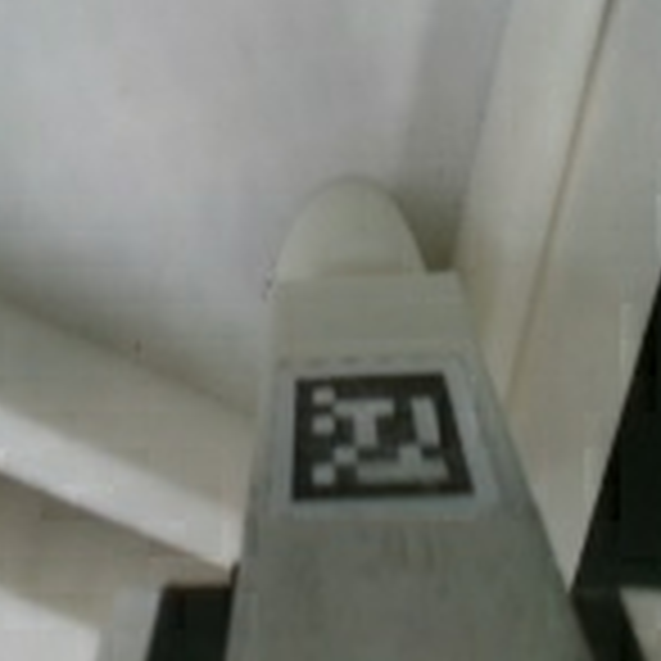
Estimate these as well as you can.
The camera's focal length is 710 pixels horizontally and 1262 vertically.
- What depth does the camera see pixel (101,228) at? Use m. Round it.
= 0.14
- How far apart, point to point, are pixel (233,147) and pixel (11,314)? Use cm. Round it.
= 5
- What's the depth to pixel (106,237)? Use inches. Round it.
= 6
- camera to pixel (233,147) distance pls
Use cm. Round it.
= 14
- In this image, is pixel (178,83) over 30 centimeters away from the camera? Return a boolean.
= False
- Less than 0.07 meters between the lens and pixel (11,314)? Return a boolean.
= False
